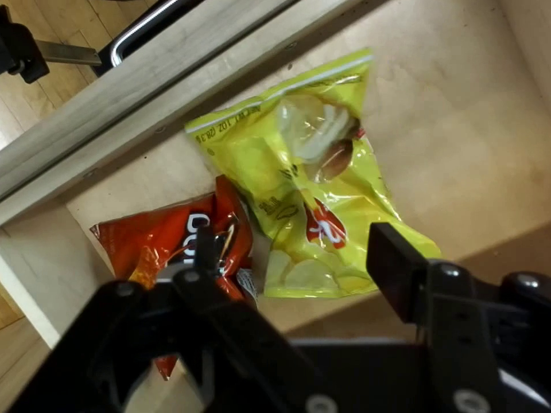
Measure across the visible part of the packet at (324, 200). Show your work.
True size ≈ 15.1 cm
Edges: (275, 86), (363, 292)
Size in the image = √((363 - 275)² + (292 - 86)²) = 224 px
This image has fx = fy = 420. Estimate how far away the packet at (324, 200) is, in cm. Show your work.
Depth = focal length · true size / size in the image = 420 · 15.1 / 224 = 28.3 cm
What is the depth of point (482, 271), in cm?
29.1
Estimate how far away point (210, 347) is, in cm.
10.1
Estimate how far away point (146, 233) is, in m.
0.316
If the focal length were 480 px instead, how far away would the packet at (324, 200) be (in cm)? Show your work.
Depth = focal length · true size / size in the image = 480 · 15.1 / 224 = 32.4 cm
